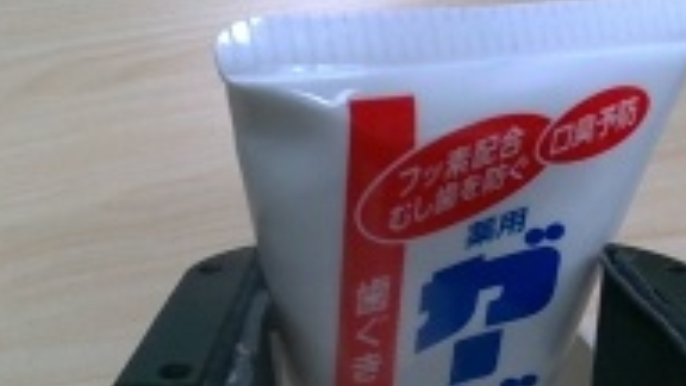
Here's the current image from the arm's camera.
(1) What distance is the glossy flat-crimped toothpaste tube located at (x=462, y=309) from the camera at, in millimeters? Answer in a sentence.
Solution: It's about 89 mm away.
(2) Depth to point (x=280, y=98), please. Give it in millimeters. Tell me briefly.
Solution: 75 mm or so.
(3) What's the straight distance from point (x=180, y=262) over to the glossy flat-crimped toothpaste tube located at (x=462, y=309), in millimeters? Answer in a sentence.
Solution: My estimate is 170 mm.
